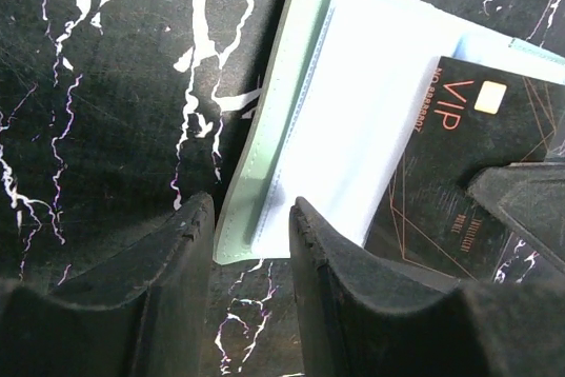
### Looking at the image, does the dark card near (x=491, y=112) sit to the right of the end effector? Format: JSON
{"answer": true}

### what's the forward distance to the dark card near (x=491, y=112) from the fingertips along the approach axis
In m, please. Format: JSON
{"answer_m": 0.037}

